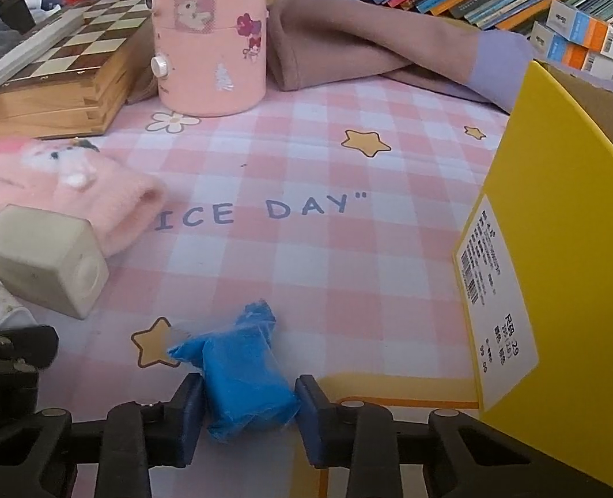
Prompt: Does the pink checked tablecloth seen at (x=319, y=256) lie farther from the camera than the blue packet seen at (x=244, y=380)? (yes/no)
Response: Yes.

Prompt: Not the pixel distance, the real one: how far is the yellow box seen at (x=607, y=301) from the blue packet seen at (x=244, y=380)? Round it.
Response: About 4 inches.

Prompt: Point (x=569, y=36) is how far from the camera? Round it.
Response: About 15 inches.

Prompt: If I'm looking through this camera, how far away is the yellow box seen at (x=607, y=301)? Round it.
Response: About 4 inches.

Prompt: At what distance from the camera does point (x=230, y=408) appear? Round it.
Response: About 5 inches.

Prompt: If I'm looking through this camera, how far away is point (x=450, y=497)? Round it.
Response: About 2 inches.

